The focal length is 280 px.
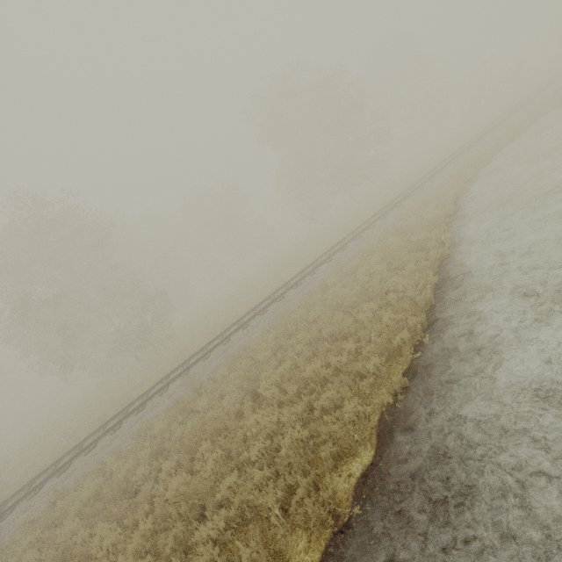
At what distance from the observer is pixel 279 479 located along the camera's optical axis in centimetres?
573

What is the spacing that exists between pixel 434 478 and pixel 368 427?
144cm

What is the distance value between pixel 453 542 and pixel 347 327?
18.3 feet

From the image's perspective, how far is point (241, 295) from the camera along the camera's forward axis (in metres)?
26.5

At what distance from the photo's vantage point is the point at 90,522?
8117 mm

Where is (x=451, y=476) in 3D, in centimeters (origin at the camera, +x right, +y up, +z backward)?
(247, -283, -407)

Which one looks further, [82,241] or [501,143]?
[82,241]

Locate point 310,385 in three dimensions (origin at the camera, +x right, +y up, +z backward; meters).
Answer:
(0.78, -2.76, -7.45)

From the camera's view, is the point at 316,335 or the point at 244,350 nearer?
the point at 316,335

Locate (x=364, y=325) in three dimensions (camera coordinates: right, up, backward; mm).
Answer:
(2388, -1263, -8000)

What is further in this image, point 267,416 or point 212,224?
point 212,224

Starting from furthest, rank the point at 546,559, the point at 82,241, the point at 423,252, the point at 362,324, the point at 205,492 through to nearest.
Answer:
the point at 82,241, the point at 423,252, the point at 362,324, the point at 205,492, the point at 546,559

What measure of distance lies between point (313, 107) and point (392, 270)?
1044 inches

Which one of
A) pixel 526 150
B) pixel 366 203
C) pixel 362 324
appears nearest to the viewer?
pixel 362 324

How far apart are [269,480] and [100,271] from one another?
25431 millimetres

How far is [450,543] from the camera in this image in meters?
3.47

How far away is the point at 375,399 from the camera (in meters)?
6.05

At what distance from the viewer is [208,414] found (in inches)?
364

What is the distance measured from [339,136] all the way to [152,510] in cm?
3226

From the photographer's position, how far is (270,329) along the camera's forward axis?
1273cm

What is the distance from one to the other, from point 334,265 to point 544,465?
11.8 m
